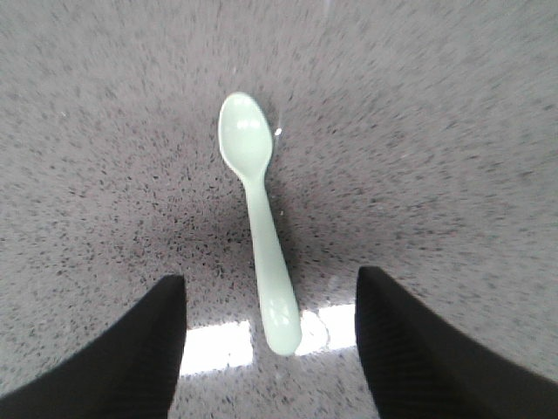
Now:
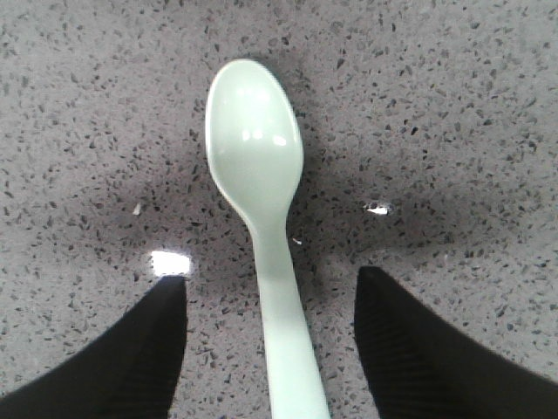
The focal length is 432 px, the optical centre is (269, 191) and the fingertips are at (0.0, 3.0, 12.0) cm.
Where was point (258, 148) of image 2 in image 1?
[246, 129]
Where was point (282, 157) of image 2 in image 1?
[260, 134]
